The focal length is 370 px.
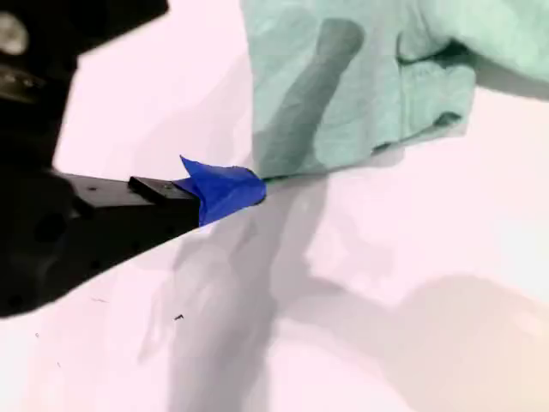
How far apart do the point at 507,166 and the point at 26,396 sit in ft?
0.939

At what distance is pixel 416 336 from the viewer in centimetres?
10.6

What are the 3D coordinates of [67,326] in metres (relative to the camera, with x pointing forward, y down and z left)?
(0.213, 0.079, 0.127)

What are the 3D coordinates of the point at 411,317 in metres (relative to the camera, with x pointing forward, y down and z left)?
(0.108, 0.038, -0.034)

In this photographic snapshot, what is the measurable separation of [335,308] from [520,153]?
2.91 inches

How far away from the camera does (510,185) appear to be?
10.0cm

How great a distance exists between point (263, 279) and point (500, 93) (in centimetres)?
10.2

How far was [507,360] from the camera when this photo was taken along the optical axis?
9.4 centimetres

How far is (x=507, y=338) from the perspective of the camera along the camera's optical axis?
9.4cm

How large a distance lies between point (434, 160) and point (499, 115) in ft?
0.068

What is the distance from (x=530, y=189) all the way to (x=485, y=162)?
1.3 centimetres

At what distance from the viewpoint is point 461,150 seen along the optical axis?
0.108 m

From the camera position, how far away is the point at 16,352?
0.238 metres

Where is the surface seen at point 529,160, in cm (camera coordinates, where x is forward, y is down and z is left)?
(9.8, -1.1, -6.1)

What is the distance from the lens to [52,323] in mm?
222

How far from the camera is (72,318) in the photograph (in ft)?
0.692

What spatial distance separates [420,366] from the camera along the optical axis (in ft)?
0.342
